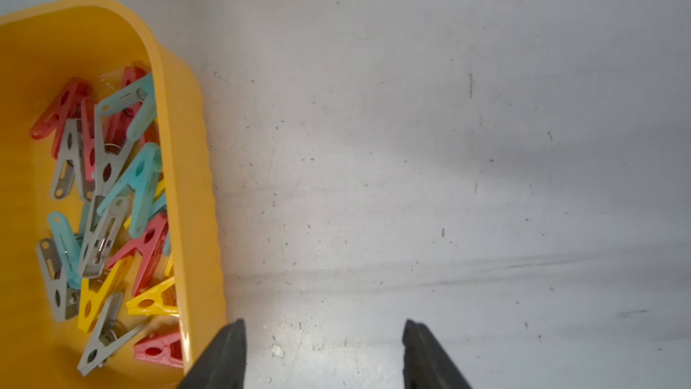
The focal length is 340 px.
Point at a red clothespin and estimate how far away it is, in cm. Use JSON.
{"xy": [62, 108], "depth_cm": 24.7}
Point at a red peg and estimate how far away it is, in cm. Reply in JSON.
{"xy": [160, 347], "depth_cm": 22.4}
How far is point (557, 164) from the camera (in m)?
0.198
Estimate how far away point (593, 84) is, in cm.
19.6
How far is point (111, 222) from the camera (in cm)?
22.6
